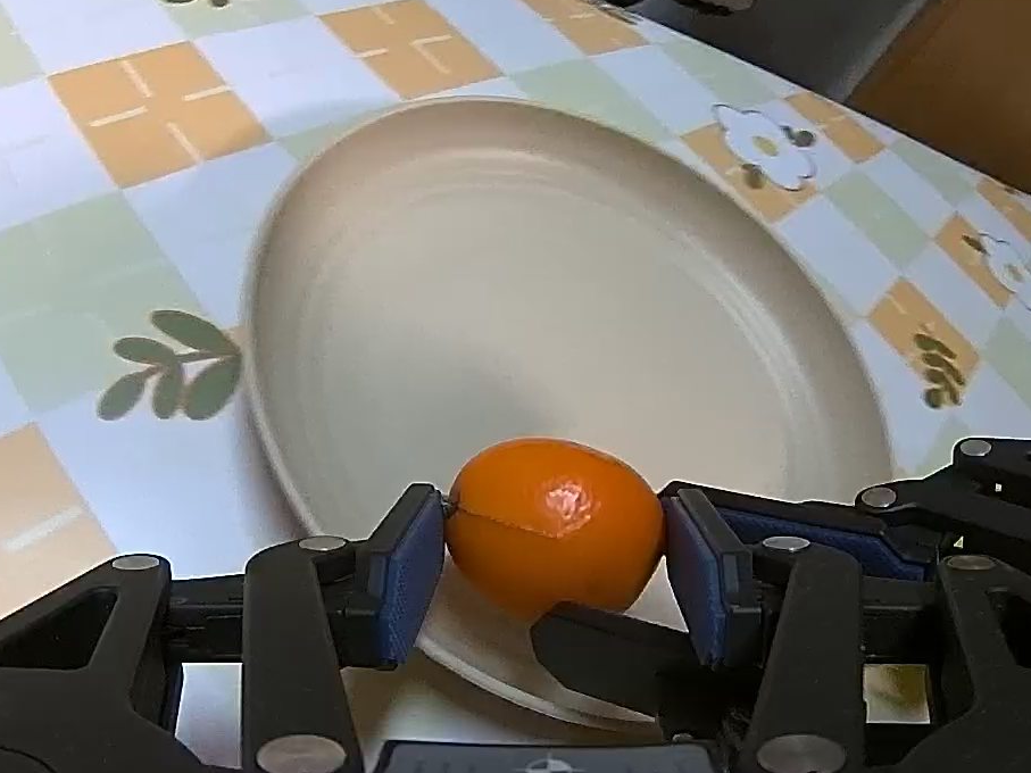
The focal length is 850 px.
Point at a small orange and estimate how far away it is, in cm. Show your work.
Location: (548, 520)
Edge pixels: (544, 439), (562, 601)
Apparent span = √((562 - 544)² + (601 - 439)²) = 163 px
Physical span ≈ 3.1 cm
Distance = focal length × physical span / apparent span = 850 × 3.1 / 163 = 16.2 cm
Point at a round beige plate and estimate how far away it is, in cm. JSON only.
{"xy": [472, 273], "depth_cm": 24.7}
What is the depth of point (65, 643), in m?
0.078
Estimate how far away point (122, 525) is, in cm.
16.5
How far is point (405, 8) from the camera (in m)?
0.333
